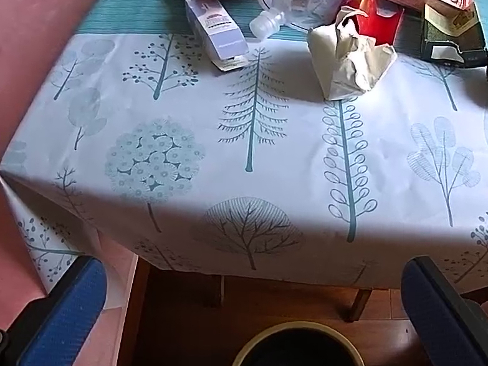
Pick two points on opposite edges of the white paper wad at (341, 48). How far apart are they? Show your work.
Physical size ≈ 7.2 cm
Edge pixels: (324, 26), (371, 88)
Size in the image = √((371 - 324)² + (88 - 26)²) = 78 px
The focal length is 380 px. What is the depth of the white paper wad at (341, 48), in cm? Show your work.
Distance from the camera = focal length · physical size / size in the image = 380 · 7.2 / 78 = 35.1 cm
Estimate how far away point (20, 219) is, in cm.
34.7
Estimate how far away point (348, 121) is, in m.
0.352
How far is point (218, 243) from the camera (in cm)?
33.9
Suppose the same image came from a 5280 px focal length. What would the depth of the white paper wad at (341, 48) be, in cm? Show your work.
Distance from the camera = focal length · physical size / size in the image = 5280 · 7.2 / 78 = 487.4 cm
